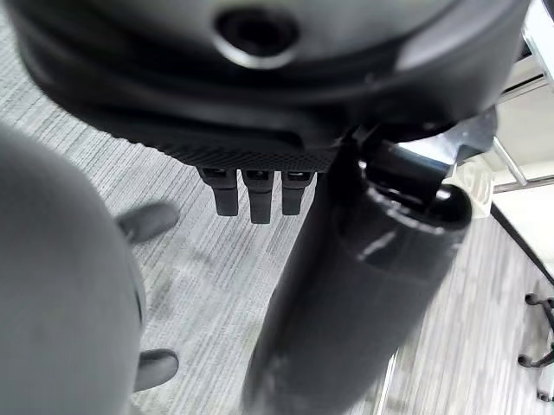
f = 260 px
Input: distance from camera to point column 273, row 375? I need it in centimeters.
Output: I'd say 9.9 cm.
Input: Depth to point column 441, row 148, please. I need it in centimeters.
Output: Estimated at 6.8 cm.
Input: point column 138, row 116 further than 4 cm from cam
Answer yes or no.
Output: yes
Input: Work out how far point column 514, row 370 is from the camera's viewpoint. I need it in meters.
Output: The camera is 1.302 m from point column 514, row 370.
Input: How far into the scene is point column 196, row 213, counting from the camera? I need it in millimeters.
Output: Somewhere near 616 mm.
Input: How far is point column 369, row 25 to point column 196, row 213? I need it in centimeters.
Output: They're about 61.2 cm apart.
